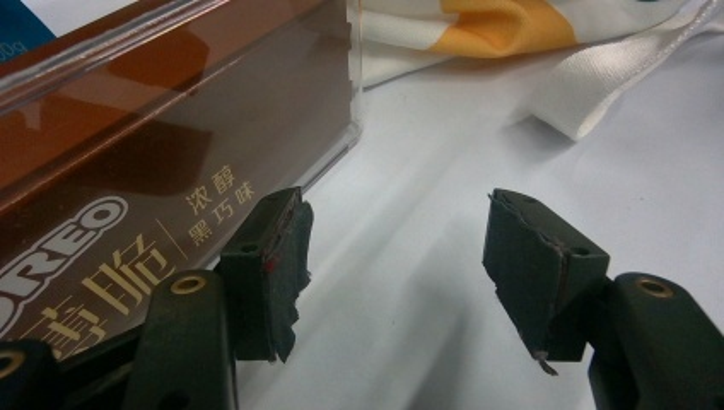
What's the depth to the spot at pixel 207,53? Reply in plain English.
The distance from the camera to the spot at pixel 207,53 comes out to 8.6 cm.
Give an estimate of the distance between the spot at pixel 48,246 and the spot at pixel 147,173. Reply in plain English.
The real-world distance between the spot at pixel 48,246 and the spot at pixel 147,173 is approximately 2.4 cm.
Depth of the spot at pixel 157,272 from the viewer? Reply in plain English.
Judging by eye, the spot at pixel 157,272 is 10.4 cm from the camera.
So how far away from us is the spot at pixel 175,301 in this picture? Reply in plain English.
In camera coordinates, the spot at pixel 175,301 has a depth of 6.1 cm.
